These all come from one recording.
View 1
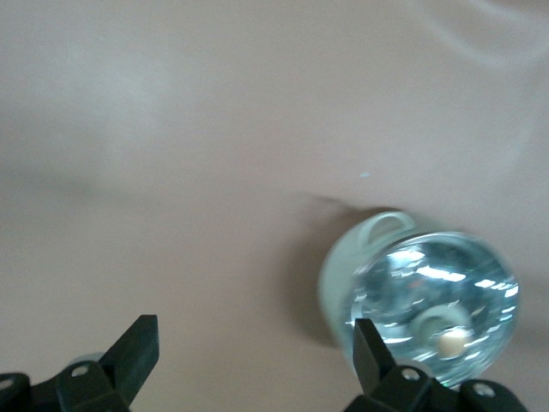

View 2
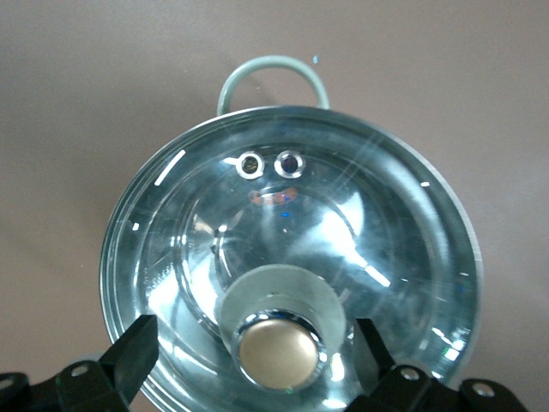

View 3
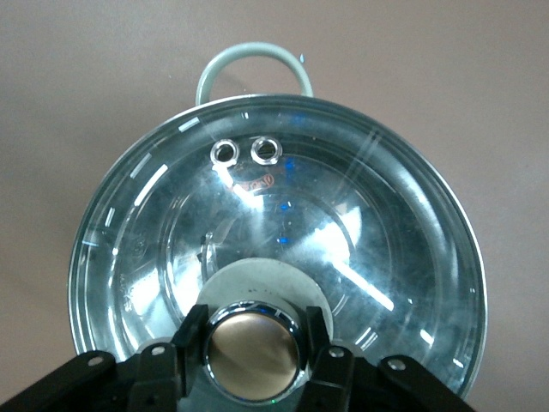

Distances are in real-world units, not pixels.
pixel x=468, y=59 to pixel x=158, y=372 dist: 35.1 centimetres
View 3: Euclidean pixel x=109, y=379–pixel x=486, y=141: 34.6 centimetres
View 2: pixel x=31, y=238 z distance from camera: 35.7 centimetres
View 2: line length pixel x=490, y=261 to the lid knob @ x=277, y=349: 28.8 centimetres
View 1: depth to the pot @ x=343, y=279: 45.1 centimetres
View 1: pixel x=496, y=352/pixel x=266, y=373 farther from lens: Pixel x=266, y=373
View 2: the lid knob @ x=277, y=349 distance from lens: 15.1 centimetres
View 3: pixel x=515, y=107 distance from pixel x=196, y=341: 34.3 centimetres
